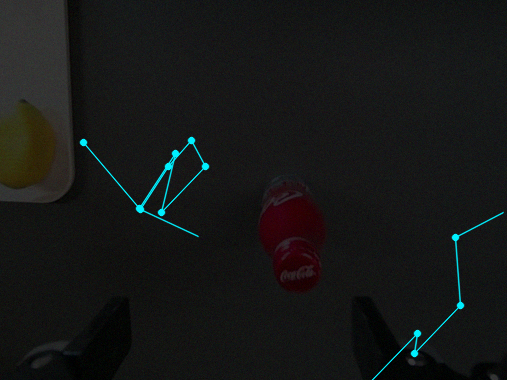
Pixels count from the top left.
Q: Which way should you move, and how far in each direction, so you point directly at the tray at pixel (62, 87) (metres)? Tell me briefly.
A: Adjust 0.190 m to the left and 0.111 m up.
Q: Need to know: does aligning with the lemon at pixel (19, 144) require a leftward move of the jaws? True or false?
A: True.
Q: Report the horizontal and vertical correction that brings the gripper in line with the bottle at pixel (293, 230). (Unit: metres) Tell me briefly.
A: You'd go 0.030 m to the right and 0.005 m up.
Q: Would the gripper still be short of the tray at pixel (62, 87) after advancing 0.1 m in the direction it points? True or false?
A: True.
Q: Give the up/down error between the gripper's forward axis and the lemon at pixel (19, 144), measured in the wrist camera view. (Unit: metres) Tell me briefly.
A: Moving 0.056 m up aligns it.
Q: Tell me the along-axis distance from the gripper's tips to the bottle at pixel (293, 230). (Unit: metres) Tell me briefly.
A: 0.093 m.
